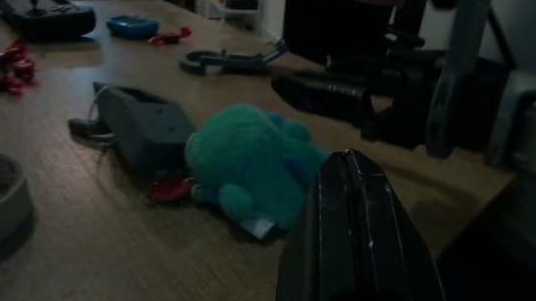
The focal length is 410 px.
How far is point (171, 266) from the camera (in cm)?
23.6
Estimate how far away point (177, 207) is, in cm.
28.2
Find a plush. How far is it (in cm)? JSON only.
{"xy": [250, 161], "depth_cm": 28.1}
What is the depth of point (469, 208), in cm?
31.8
